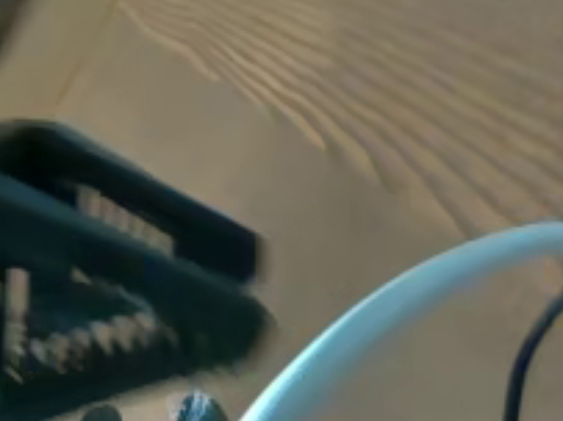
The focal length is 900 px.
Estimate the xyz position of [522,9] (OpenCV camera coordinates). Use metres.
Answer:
(0.125, -0.107, 0.496)

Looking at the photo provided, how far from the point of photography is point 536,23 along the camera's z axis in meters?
0.486

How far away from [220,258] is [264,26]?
44.7 centimetres

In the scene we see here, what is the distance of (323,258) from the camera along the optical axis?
541 mm

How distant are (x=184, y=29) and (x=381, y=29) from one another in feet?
0.850

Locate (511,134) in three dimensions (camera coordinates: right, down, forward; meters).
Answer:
(0.112, -0.039, 0.471)

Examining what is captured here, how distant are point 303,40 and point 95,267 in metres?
0.468

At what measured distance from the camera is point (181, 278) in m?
0.201

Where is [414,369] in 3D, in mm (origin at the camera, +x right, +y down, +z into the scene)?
(63, 77, 462)

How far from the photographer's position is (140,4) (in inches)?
34.85

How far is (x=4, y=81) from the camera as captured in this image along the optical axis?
91.2cm

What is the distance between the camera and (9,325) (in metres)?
0.195

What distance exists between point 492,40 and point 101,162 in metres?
0.301

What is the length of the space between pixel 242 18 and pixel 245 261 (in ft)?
1.554

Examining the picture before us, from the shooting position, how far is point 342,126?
1.878ft

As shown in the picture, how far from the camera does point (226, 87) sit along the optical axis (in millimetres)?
700

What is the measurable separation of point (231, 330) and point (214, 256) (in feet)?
0.216

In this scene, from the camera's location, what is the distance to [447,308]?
1.507 ft
